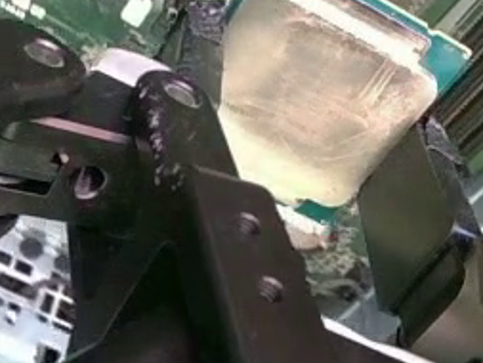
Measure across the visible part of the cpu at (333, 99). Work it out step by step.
Real size ~ 4.0 cm
Endpoints: (222, 34), (397, 137)
Size in the image = sqrt((397 - 222)**2 + (137 - 34)**2) = 203 px
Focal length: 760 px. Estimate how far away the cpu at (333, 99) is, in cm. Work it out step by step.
Depth = focal length * real size / size in the image = 760 * 4.0 / 203 = 15.0 cm
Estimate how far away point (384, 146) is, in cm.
15.2
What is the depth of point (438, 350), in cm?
10.8
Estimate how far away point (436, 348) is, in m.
0.109
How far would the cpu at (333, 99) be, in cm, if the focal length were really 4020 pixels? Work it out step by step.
Depth = focal length * real size / size in the image = 4020 * 4.0 / 203 = 79.2 cm
